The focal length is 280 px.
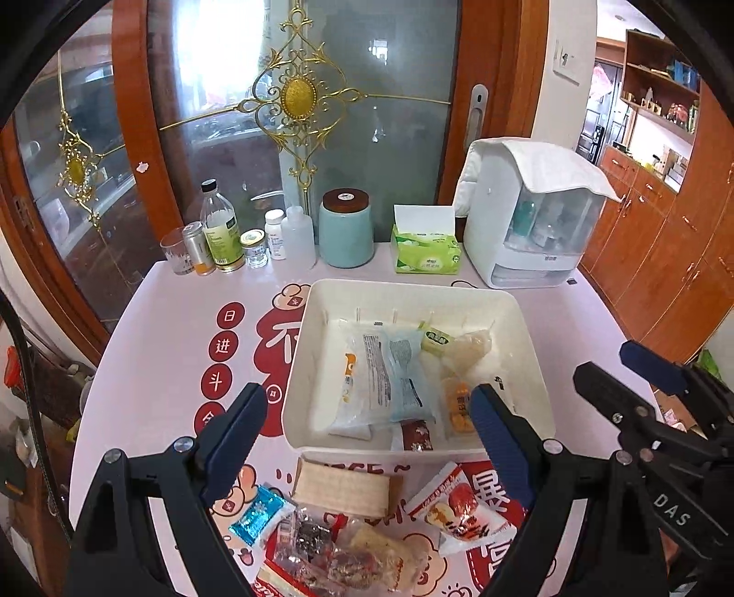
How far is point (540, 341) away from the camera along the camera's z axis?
443mm

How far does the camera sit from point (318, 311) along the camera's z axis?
42.0 cm

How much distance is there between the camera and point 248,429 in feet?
0.296

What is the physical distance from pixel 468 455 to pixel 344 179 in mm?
531

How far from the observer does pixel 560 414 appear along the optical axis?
0.346m

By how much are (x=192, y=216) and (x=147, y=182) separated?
5.58 inches

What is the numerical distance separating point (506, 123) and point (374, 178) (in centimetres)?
31.0

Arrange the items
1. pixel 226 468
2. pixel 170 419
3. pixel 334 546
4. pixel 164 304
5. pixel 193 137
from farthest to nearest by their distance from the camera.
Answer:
pixel 164 304, pixel 193 137, pixel 170 419, pixel 334 546, pixel 226 468

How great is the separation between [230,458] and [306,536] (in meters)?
0.256

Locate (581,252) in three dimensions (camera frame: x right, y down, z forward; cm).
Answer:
(45.2, -12.3, 45.5)

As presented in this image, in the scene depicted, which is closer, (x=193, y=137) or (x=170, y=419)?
(x=170, y=419)

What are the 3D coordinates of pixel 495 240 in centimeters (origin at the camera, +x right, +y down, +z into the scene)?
(23.0, -12.4, 44.8)

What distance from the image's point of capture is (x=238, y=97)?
0.366 meters

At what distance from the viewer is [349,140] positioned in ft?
1.556

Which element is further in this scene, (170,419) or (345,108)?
(345,108)

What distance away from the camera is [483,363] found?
0.413 meters

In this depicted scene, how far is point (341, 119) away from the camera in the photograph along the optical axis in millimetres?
436
